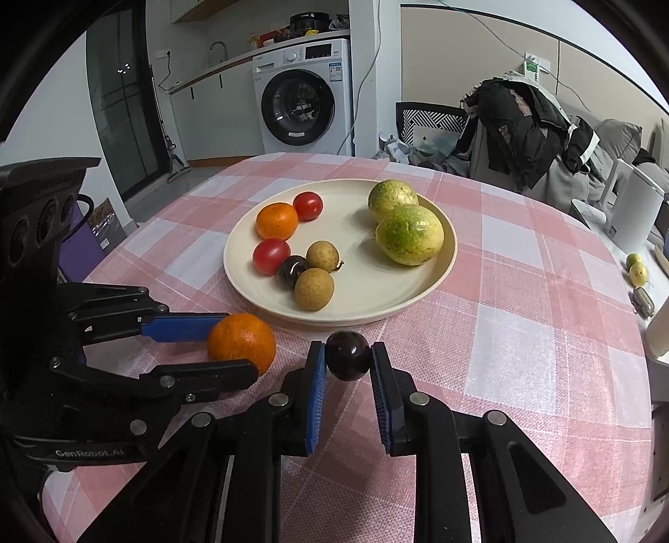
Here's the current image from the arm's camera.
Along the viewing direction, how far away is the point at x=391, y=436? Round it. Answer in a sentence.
From the lens, the point at x=391, y=436 is about 7 cm away.
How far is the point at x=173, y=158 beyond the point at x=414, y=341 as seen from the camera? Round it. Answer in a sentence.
Compared with the point at x=414, y=341, the point at x=173, y=158 is farther from the lens by 177 cm.
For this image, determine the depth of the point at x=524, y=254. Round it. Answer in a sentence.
By my estimate, the point at x=524, y=254 is 23 cm from the camera.
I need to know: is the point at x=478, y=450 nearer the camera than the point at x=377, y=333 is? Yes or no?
Yes.
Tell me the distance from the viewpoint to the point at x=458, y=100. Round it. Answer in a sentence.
The camera sees the point at x=458, y=100 at a depth of 128 cm.
